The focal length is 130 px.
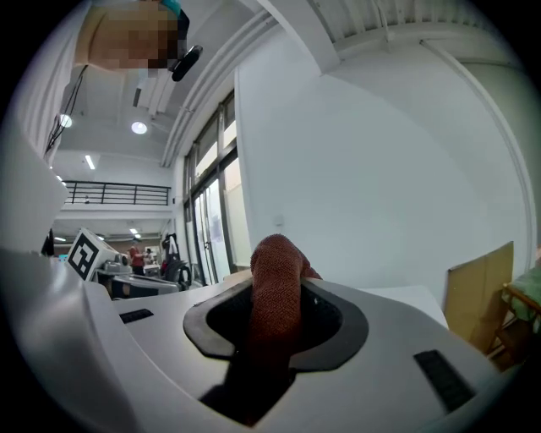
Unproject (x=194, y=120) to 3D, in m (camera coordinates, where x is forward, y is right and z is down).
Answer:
(2.852, -2.256, -2.677)

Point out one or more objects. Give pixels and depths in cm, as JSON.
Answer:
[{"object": "cloth", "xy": [276, 291], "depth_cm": 7.6}]

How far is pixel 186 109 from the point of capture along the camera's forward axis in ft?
8.30

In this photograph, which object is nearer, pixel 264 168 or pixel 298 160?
pixel 298 160

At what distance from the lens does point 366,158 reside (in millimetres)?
595

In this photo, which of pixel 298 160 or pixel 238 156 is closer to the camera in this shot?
pixel 298 160

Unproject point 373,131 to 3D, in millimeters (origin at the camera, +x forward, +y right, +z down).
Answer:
(557, 587, -481)

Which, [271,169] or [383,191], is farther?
[271,169]

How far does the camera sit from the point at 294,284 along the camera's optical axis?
8.1cm

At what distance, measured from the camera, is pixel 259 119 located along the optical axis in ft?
3.79

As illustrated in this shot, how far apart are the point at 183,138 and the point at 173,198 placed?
6.530 ft

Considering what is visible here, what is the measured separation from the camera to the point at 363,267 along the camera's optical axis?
22.80 inches

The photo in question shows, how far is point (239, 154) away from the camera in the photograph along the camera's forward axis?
4.335ft

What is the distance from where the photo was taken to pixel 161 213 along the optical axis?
3472 mm

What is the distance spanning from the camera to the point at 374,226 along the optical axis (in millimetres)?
564

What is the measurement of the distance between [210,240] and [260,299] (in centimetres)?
258.6

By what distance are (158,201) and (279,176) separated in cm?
479.2

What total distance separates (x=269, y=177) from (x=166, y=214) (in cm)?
437.1
